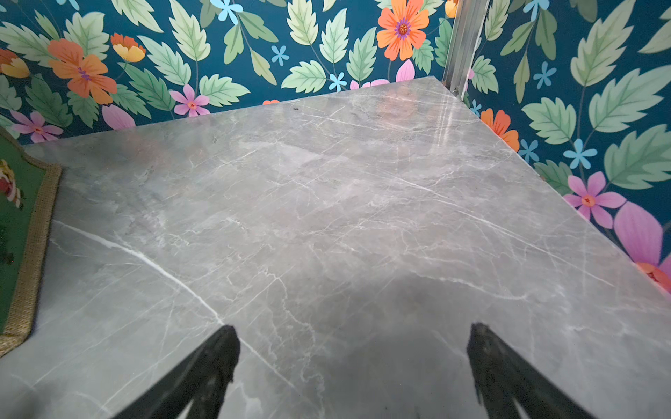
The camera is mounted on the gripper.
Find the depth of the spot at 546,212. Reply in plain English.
The estimated depth of the spot at 546,212 from the camera is 0.230 meters.
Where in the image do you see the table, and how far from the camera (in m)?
327,218, 0.242 meters
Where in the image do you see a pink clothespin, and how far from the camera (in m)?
I can't see the pink clothespin here.
